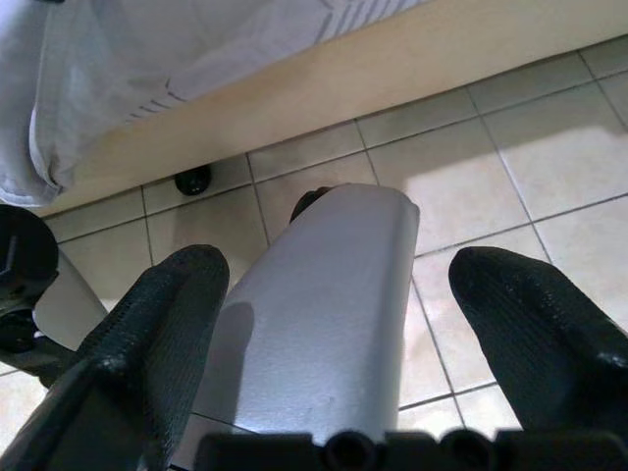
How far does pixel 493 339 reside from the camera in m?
0.083

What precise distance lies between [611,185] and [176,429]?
0.719 metres

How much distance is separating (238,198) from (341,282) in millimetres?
540

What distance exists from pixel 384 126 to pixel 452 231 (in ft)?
0.693

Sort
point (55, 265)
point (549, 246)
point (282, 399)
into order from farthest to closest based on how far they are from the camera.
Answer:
point (549, 246), point (55, 265), point (282, 399)

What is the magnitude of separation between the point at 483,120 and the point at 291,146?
32.2 cm

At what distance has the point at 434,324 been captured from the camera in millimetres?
572

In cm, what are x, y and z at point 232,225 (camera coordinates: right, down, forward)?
(-13.4, -1.3, 65.7)

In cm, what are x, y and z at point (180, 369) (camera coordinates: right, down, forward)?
(-2.3, 2.4, 6.9)

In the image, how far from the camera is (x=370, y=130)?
0.673 m

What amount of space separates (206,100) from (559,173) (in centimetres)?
53.8

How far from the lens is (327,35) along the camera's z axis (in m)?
0.385

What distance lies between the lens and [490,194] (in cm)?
62.2

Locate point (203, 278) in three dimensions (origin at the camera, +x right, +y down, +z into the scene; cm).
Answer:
(-2.3, 1.0, 8.4)

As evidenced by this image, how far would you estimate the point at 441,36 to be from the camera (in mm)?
445

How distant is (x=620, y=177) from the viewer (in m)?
0.600

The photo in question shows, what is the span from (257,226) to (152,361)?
23.33 inches

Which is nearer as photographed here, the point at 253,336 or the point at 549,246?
the point at 253,336

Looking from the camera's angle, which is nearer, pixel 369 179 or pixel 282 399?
pixel 282 399

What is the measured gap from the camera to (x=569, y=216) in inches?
23.38

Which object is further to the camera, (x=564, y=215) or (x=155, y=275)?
(x=564, y=215)

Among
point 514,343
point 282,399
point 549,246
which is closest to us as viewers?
point 514,343

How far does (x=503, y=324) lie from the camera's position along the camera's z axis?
0.258 feet
